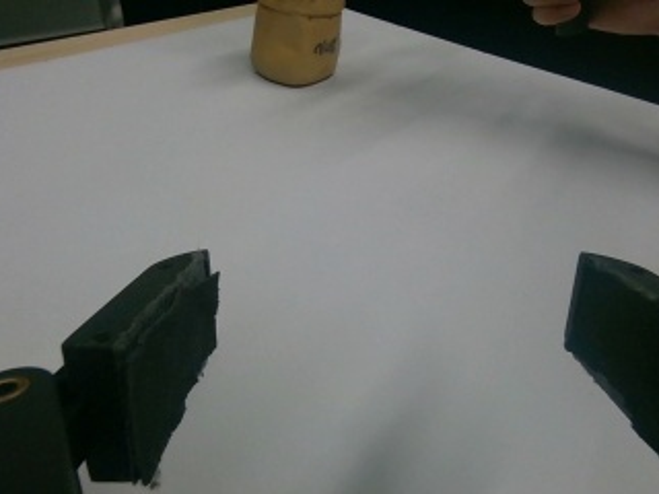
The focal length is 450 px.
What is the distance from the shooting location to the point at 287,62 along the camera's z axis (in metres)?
0.38

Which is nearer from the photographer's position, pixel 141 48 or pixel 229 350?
pixel 229 350

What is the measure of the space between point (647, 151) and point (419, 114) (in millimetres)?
214

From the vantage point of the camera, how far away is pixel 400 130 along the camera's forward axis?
1.185ft

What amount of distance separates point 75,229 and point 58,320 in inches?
2.36

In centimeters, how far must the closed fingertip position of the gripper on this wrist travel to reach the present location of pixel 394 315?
10.8

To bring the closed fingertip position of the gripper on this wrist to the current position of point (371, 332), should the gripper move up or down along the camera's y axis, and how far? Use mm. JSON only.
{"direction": "down", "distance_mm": 32}

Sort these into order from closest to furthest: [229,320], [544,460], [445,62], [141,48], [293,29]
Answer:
[544,460] < [229,320] < [293,29] < [141,48] < [445,62]

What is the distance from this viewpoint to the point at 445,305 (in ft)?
0.74

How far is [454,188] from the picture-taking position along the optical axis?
1.007 feet

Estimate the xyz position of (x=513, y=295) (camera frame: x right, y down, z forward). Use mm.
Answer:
(100, 26, 236)

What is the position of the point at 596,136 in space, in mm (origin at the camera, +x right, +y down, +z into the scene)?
(247, -102, 399)

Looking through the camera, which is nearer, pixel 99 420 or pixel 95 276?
pixel 99 420

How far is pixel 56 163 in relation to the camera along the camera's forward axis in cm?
27.5

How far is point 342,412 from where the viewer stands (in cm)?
17.6

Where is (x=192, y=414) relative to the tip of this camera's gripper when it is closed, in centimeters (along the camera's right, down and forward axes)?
(-6.6, 5.5, 5.7)

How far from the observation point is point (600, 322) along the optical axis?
83 mm

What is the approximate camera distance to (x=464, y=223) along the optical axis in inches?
10.98

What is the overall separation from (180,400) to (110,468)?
1.6cm

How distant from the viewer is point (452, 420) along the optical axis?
17.8 centimetres

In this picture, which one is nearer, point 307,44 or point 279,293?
point 279,293

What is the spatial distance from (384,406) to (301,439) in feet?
0.12

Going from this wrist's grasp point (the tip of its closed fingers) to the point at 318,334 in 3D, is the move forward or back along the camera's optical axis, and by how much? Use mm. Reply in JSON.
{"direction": "forward", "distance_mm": 90}

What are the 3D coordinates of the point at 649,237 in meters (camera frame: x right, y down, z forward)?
(0.219, -0.006, 0.292)

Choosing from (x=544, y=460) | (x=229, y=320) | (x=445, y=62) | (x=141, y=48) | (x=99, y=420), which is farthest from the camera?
(x=445, y=62)

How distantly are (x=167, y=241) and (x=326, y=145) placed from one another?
0.14 meters

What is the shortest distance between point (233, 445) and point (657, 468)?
0.17 m
